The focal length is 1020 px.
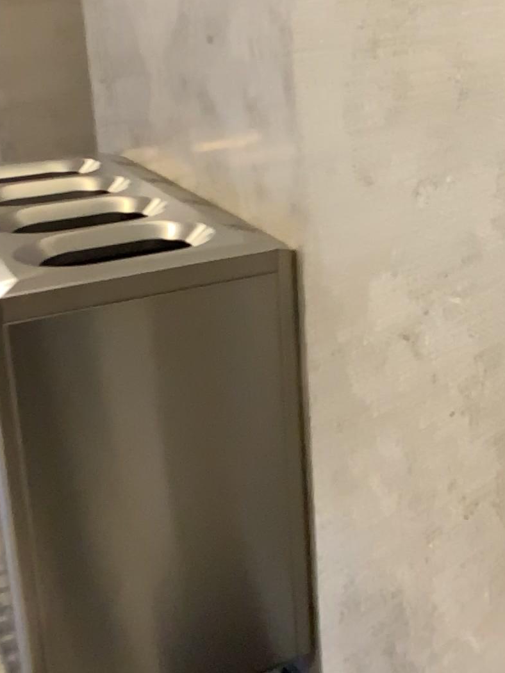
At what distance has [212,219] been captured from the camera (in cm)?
227

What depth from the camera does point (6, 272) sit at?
1.87 m

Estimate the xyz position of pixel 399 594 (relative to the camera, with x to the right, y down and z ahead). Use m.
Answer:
(0.19, 0.34, 1.36)

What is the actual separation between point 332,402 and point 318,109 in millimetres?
412

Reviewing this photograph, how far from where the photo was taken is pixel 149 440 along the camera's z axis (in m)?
1.89

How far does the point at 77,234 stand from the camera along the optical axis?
2.03 m

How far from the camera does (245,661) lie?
2.15m

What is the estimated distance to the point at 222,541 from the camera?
2027mm

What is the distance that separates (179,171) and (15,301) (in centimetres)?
79

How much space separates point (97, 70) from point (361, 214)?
184cm

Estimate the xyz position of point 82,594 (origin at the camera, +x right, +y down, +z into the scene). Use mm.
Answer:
(-309, 468, 1937)

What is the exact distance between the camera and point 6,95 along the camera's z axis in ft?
15.6

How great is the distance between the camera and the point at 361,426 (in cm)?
137

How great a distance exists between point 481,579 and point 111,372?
855 millimetres

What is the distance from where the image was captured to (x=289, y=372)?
1.98 meters

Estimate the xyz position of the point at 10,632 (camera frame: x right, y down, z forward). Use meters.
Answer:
(-0.56, 0.69, 2.50)
